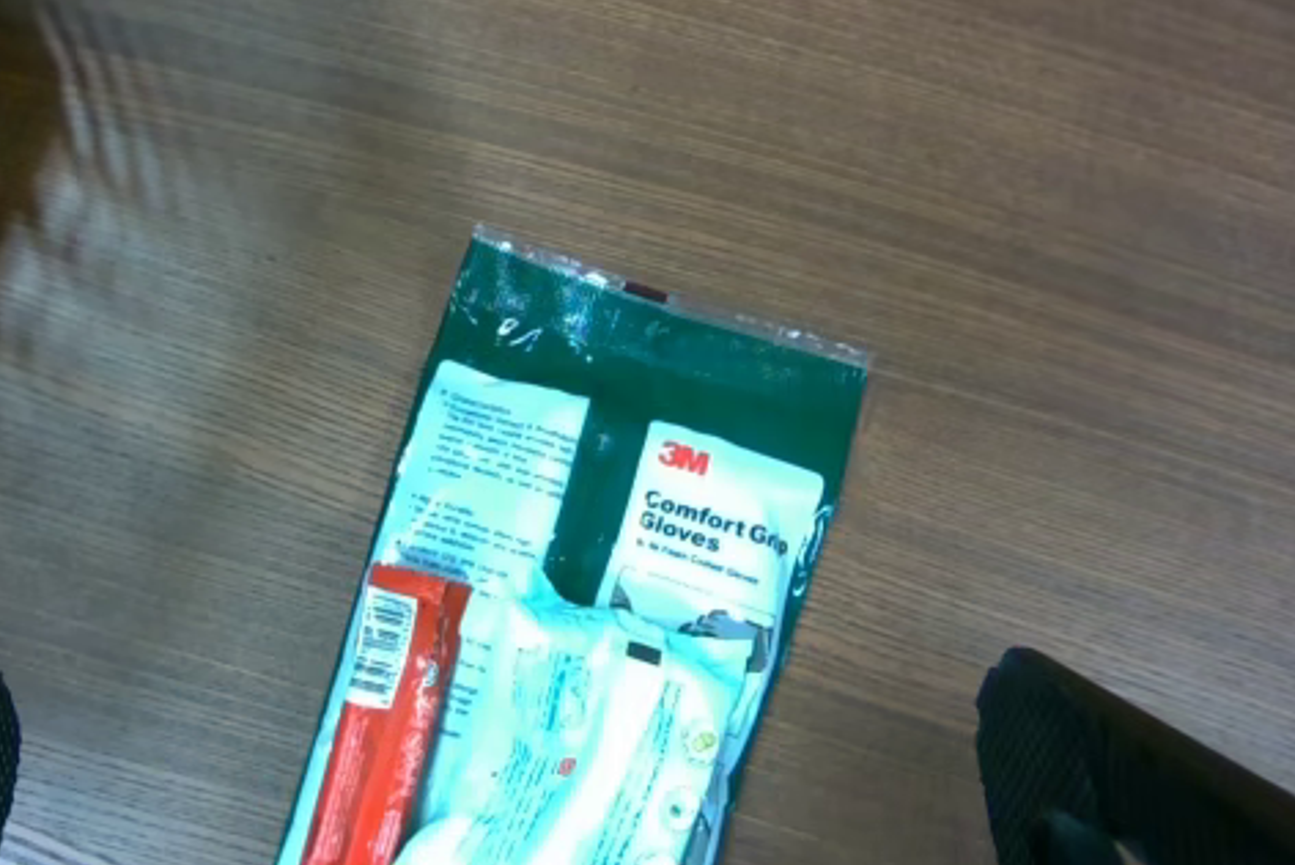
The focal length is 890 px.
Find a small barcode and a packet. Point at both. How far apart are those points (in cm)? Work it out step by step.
Small barcode: at (390, 610), depth ≈ 26.3 cm
Packet: at (615, 484), depth ≈ 28.0 cm
Difference across the image ≈ 7.7 cm
Depth difference = 28.0 − 26.3 = 1.7 cm
Distance = √(difference across the image² + depth difference²) = √(7.7² + 1.7²) = 7.9 cm
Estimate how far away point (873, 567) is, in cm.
29.3
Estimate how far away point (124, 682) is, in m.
0.280
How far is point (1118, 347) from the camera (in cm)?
30.8
